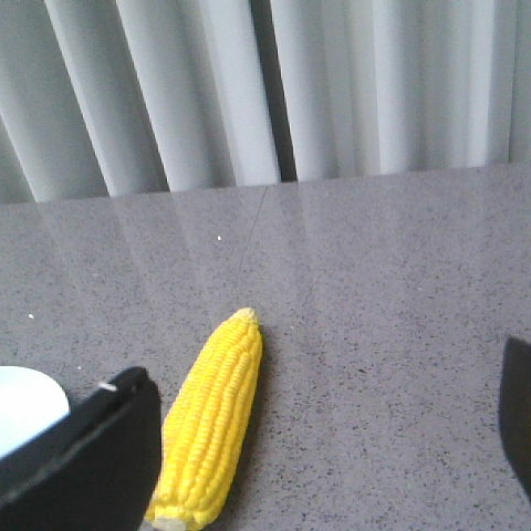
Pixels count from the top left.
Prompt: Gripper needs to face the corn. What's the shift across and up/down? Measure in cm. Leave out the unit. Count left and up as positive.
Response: 7.4, -14.0

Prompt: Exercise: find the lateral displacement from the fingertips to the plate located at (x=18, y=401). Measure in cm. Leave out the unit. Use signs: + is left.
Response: 23.2

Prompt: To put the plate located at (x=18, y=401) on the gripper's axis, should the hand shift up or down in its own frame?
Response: down

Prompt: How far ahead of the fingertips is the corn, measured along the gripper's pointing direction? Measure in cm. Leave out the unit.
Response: 17.0

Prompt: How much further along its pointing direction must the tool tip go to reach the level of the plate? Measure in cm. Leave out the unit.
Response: 24.6

